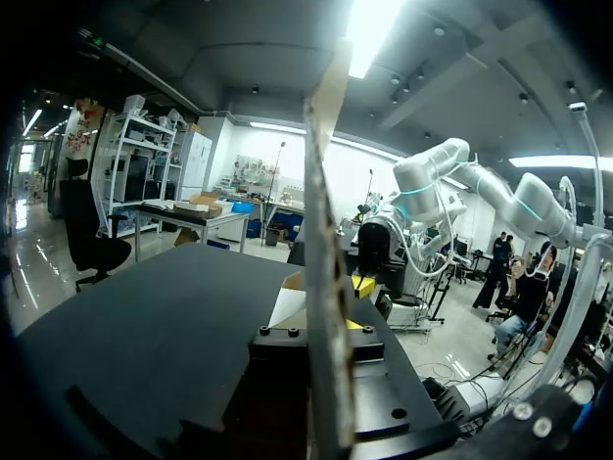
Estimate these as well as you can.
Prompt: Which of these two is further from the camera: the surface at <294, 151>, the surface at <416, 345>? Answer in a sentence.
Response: Depth comparison of the surface at <294, 151> and the surface at <416, 345>: the farther is the surface at <294, 151>.

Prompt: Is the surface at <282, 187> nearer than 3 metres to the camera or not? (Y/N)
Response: N.

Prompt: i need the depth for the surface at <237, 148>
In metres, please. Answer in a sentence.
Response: The distance between the lens and the surface at <237, 148> is 4.60 metres.

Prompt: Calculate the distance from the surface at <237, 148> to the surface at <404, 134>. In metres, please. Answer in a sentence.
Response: The segment joining the surface at <237, 148> and the surface at <404, 134> has a length of 4.09 metres.

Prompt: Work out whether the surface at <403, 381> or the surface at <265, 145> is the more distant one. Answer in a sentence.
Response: Seen from the camera, of the surface at <403, 381> and the surface at <265, 145> the further one is the surface at <265, 145>.

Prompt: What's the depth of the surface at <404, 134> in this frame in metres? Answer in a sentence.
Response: The surface at <404, 134> appears at a camera distance of 4.20 metres.

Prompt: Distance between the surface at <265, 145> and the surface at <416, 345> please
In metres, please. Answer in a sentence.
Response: The surface at <265, 145> and the surface at <416, 345> sit about 4.87 metres from each other.

